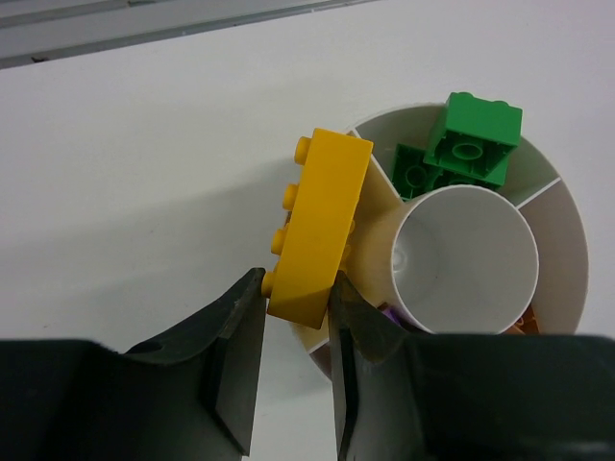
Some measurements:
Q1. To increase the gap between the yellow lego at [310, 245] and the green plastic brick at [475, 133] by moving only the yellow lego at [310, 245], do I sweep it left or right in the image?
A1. left

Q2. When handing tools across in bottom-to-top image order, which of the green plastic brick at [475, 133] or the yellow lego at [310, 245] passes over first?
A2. the yellow lego

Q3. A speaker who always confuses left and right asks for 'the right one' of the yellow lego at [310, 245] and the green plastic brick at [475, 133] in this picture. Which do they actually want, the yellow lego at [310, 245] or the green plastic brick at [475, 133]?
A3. the yellow lego

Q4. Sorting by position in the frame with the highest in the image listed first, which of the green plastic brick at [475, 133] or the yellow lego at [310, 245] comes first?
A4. the green plastic brick

